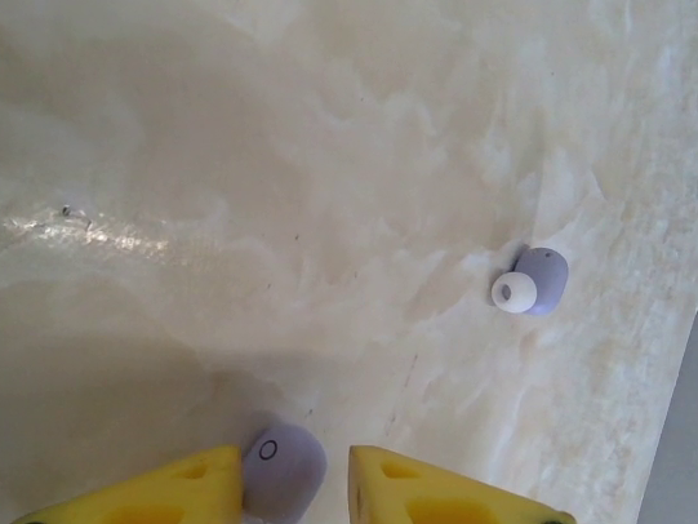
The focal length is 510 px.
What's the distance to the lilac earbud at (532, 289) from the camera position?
Its depth is about 0.15 m.

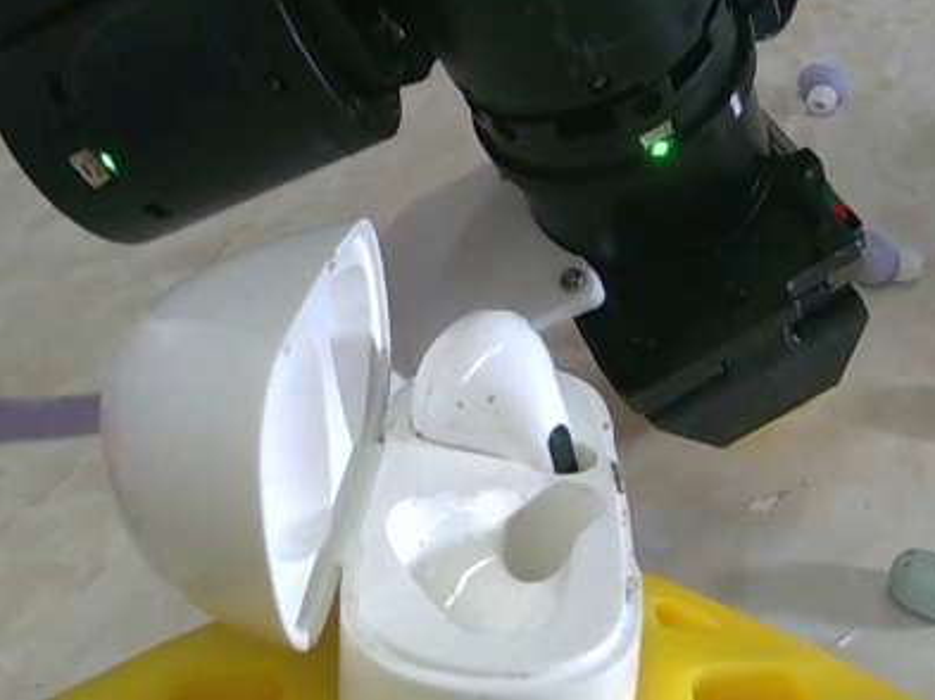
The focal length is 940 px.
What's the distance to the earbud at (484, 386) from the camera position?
Its depth is about 0.08 m.

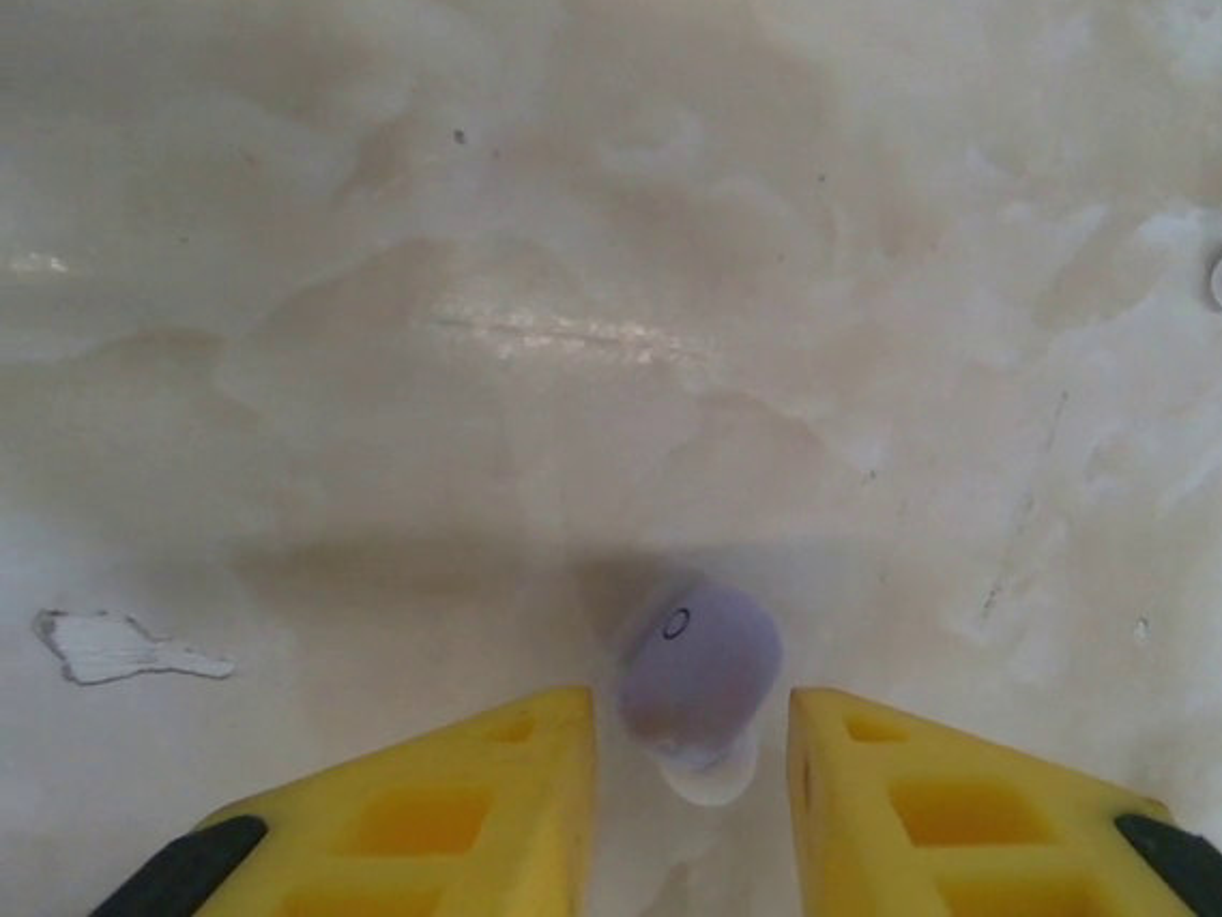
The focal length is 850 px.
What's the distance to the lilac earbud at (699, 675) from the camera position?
Its depth is about 0.09 m.

